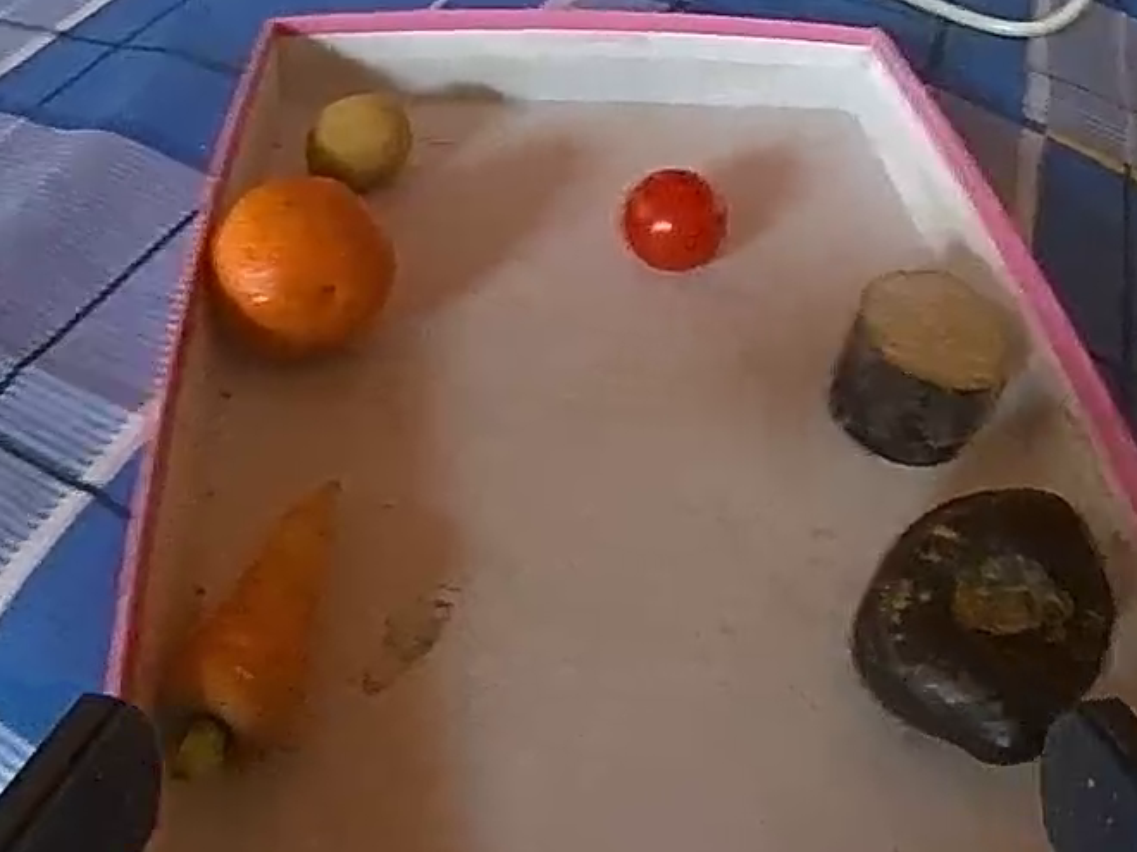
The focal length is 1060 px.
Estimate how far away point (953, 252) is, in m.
0.265
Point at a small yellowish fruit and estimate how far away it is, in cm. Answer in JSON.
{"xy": [359, 140], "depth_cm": 26.3}
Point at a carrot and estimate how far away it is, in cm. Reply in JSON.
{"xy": [260, 629], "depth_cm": 16.6}
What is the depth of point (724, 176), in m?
0.294
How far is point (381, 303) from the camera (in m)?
0.223
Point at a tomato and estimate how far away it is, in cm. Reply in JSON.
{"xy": [671, 219], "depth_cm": 24.9}
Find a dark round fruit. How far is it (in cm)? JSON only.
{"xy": [984, 620], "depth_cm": 17.0}
